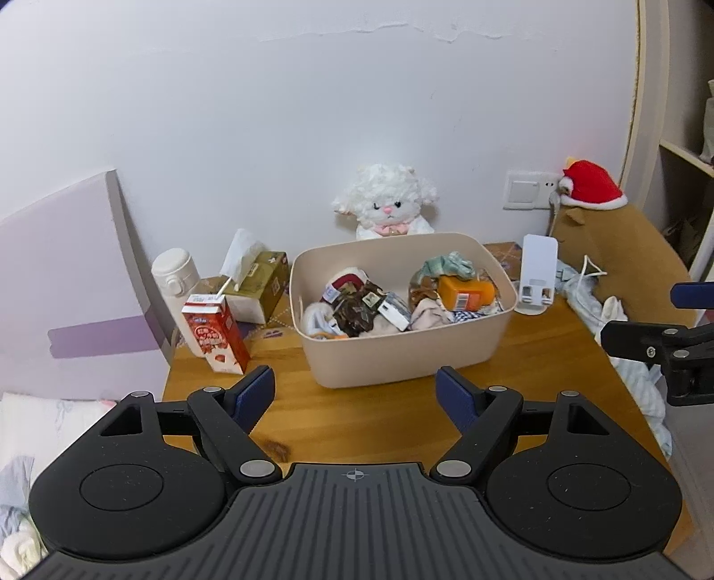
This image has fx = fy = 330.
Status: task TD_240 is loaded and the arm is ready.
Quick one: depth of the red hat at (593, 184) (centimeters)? 57.4 cm.
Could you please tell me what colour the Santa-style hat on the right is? The hat is red with a white trim.
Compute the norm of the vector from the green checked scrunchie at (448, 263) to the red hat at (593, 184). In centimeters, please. 44.8 cm.
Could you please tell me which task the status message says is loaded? The loaded task is TD_240.
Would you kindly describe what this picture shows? A robot gripper faces a wooden table against a pale wall, with a tub of assorted items, a carton, a tissue box and a fluffy plush toy on it.
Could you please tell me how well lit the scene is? Bright and evenly lit
